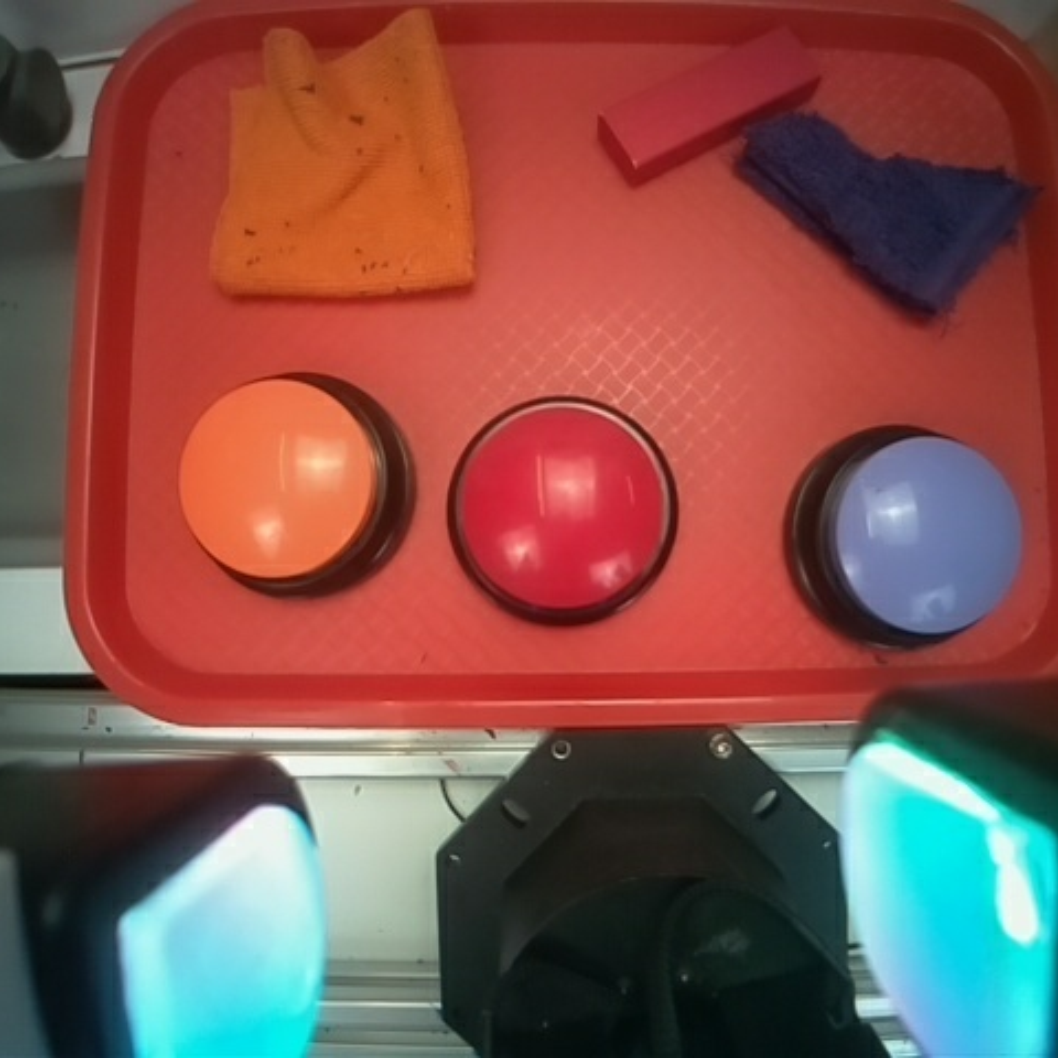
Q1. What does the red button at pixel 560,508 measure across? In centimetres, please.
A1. approx. 8.1 cm

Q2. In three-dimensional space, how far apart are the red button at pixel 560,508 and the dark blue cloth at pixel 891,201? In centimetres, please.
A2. approx. 18.2 cm

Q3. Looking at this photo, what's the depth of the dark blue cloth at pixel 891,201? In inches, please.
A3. approx. 11.1 in

